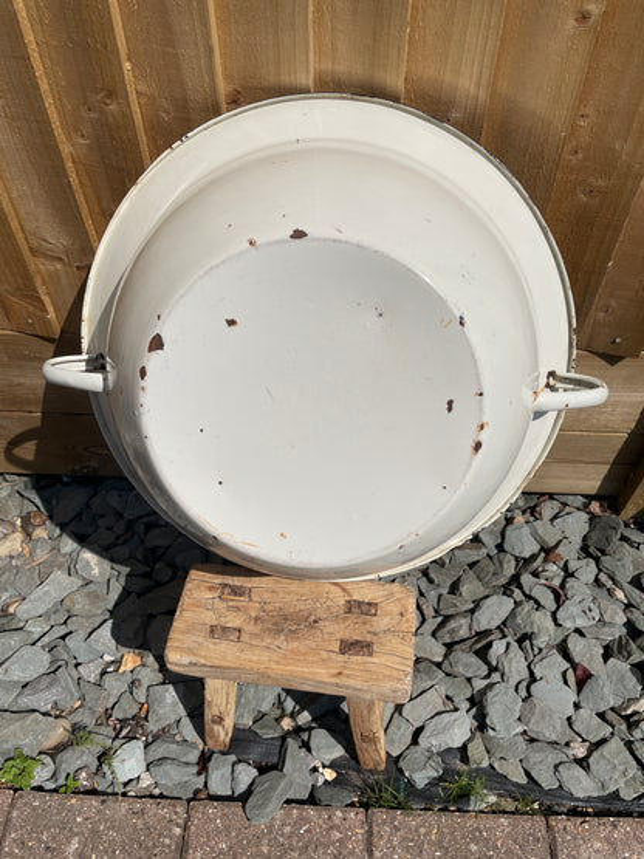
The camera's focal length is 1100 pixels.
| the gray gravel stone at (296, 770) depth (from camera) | 138 cm |
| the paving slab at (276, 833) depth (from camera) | 133 cm |
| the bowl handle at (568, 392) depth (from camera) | 118 cm |
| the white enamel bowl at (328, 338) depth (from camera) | 110 cm |
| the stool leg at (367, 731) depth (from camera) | 132 cm |
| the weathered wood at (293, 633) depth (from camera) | 129 cm |
